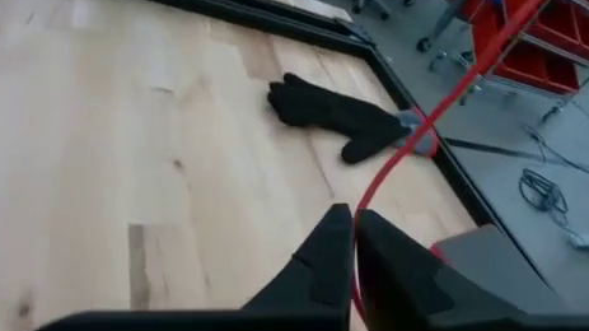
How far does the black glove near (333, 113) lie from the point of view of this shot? roughly 45.9 centimetres
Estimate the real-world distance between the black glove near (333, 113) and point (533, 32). roughly 278.1 centimetres
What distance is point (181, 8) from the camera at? roughly 51.2 centimetres
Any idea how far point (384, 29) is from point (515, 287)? roughly 327.5 centimetres
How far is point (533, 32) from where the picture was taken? roughly 261.4 centimetres
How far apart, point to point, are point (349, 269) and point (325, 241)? roughly 1.2 centimetres
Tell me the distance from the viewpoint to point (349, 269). roughly 7.1 centimetres
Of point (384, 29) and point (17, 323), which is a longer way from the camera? point (384, 29)
